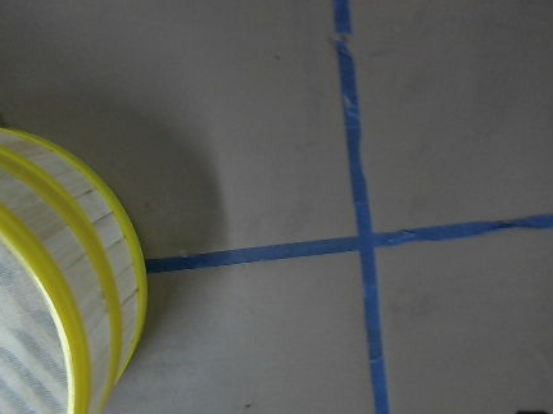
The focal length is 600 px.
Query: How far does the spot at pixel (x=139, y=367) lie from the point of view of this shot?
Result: ~42.3 centimeters
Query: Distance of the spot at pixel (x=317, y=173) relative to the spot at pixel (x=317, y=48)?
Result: ~7.9 centimeters
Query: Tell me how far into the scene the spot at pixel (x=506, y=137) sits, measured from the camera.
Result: ~37.3 centimeters
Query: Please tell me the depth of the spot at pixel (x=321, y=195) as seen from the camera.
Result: ~39.0 centimeters
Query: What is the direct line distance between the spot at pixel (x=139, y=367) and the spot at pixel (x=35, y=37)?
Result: ~23.3 centimeters
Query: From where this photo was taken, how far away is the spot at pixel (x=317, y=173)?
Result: ~38.8 centimeters
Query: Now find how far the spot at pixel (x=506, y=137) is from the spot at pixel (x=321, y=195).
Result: ~12.1 centimeters
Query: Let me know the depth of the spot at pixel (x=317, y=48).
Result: ~37.4 centimeters
